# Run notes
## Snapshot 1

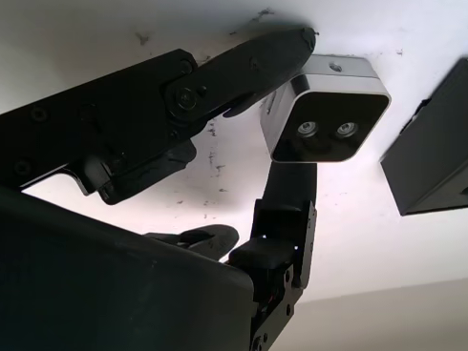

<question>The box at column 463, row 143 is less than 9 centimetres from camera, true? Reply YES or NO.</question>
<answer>NO</answer>
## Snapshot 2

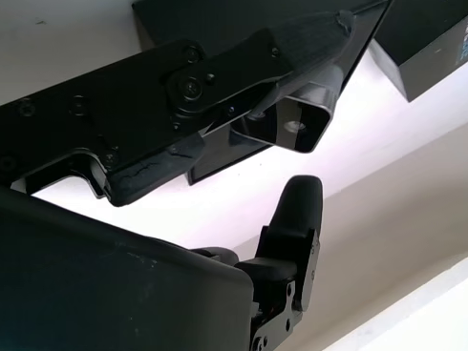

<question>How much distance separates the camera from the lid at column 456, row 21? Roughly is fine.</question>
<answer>20 centimetres</answer>
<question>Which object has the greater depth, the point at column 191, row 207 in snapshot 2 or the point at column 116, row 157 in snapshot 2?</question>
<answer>the point at column 191, row 207 in snapshot 2</answer>
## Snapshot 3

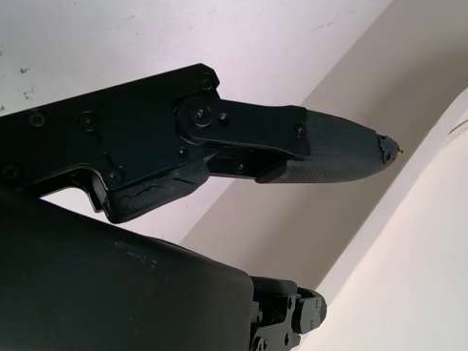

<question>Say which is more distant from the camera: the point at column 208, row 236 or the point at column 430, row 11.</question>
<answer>the point at column 430, row 11</answer>
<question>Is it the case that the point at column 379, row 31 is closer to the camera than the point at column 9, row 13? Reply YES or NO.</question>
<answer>NO</answer>
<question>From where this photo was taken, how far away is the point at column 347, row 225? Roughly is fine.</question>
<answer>109 centimetres</answer>
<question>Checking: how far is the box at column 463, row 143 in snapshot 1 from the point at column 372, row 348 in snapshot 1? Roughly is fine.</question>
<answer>106 centimetres</answer>
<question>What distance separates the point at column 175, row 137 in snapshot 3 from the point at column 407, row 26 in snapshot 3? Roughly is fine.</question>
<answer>122 centimetres</answer>
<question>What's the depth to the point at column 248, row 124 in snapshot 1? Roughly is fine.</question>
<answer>19 centimetres</answer>
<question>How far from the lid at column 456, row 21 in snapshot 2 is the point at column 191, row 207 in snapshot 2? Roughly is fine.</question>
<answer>25 centimetres</answer>
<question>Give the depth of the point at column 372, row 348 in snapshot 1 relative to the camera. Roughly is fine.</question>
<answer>105 centimetres</answer>
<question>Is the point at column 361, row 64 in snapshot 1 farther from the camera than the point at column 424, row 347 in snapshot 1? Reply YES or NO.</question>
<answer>NO</answer>
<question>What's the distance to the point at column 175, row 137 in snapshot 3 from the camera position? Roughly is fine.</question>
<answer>8 centimetres</answer>
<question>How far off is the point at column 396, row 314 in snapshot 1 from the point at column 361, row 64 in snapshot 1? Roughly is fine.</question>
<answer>109 centimetres</answer>
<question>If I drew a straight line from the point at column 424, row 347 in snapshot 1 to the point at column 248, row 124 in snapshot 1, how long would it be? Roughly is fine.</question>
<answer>115 centimetres</answer>
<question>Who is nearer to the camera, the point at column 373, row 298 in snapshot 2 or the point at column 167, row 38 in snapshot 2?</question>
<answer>the point at column 167, row 38 in snapshot 2</answer>
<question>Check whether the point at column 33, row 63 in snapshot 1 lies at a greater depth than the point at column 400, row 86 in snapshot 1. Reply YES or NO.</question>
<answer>NO</answer>
